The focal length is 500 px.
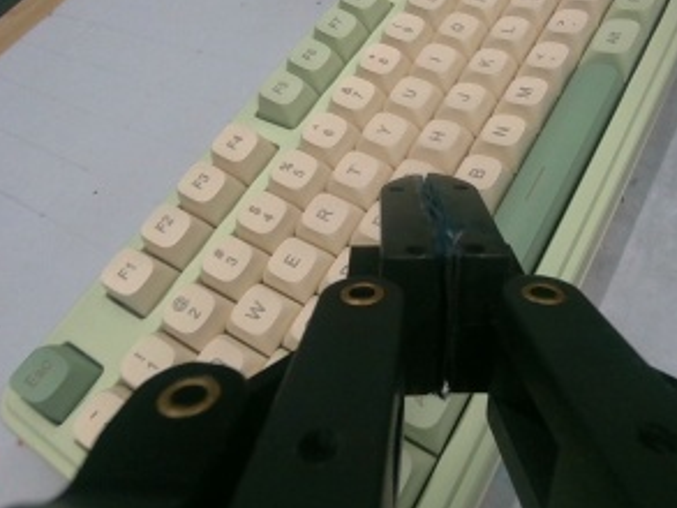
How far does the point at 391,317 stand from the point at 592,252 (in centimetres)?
10.6

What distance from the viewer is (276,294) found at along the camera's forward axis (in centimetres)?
15.5

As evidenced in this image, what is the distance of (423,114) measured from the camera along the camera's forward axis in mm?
177

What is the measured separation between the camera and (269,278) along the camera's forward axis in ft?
0.526

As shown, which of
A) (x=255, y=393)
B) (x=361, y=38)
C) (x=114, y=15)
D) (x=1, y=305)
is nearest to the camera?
(x=255, y=393)

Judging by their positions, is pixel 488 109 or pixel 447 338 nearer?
pixel 447 338

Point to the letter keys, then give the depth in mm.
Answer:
[368,148], 174 mm

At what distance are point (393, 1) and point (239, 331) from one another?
155mm

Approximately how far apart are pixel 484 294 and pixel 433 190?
3.3cm

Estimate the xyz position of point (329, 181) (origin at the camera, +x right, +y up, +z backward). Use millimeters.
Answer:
(-3, 25, -174)

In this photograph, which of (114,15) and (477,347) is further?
(114,15)

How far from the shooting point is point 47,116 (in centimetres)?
30.5

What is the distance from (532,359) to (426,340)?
2.4cm

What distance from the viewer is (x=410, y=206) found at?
0.103 metres

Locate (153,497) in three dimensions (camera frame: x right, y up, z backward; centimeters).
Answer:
(-1.8, -2.4, -5.1)

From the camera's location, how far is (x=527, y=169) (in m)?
0.153

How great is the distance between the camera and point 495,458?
12.7 cm

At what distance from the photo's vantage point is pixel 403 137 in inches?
6.77
